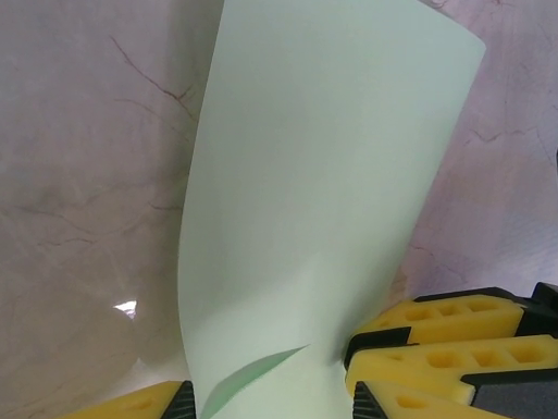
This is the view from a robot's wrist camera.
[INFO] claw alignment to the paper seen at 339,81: 0.018 m to the right, then 0.061 m up
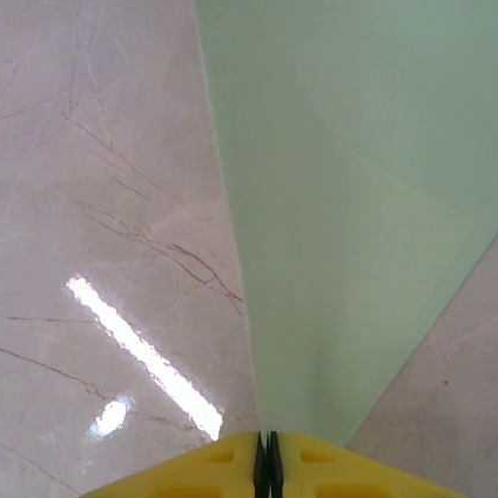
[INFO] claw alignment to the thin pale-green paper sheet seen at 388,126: 0.027 m to the right, then 0.058 m up
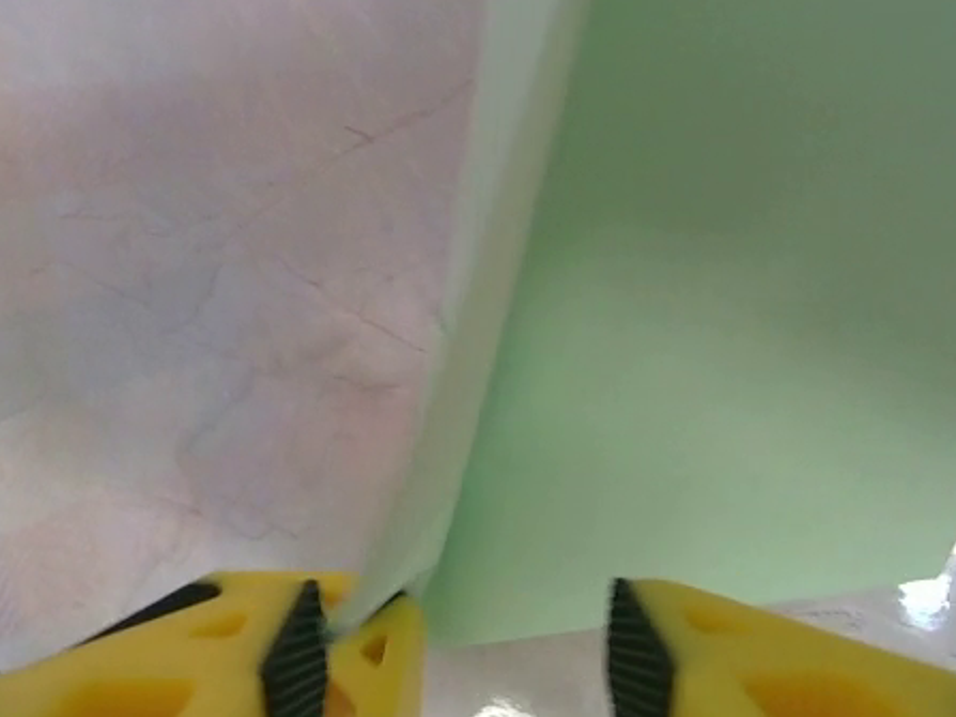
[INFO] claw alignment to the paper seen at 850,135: 0.051 m to the right, then 0.043 m up
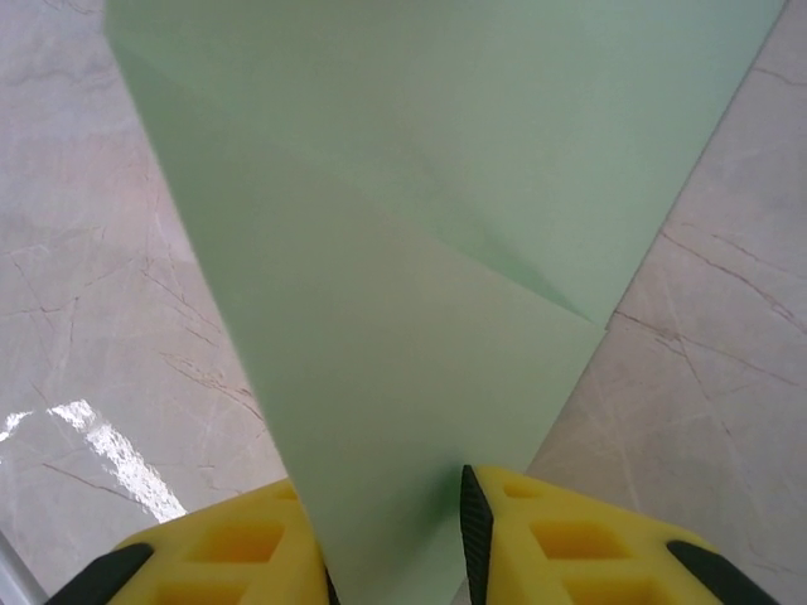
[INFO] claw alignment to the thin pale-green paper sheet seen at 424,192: 0.004 m to the right, then 0.047 m up
